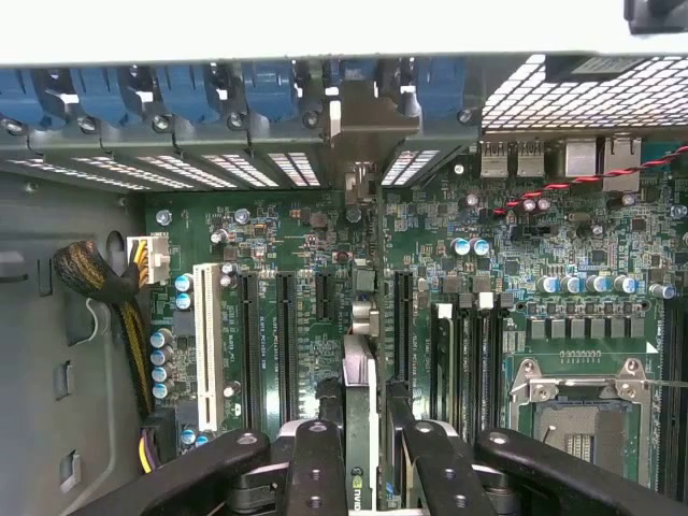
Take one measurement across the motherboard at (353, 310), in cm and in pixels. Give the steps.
Physical span ≈ 27.4 cm
Edge pixels: (151, 299), (664, 327)
Apparent span = sqrt((664 - 151)^2 + (327 - 299)^2) = 514 px
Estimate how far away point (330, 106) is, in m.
0.113
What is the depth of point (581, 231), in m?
0.220
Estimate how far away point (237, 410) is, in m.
0.227
